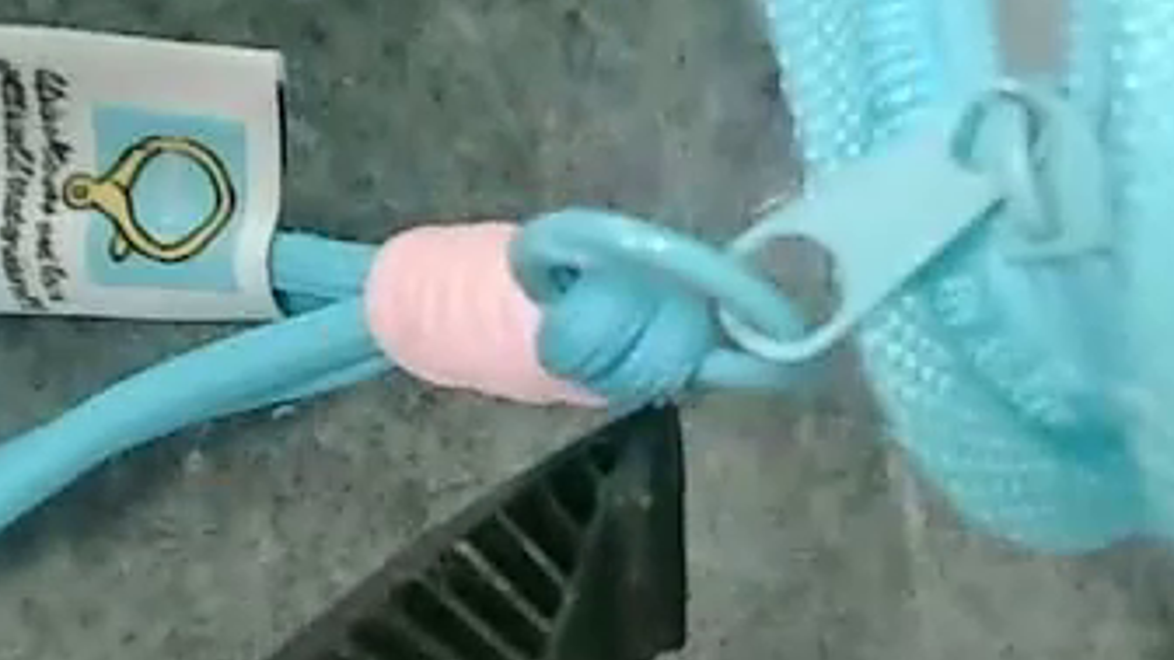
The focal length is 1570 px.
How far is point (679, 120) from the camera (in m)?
0.184
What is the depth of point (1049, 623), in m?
0.188
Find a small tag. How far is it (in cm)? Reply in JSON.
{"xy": [127, 151], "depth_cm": 16.6}
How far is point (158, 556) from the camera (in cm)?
16.4
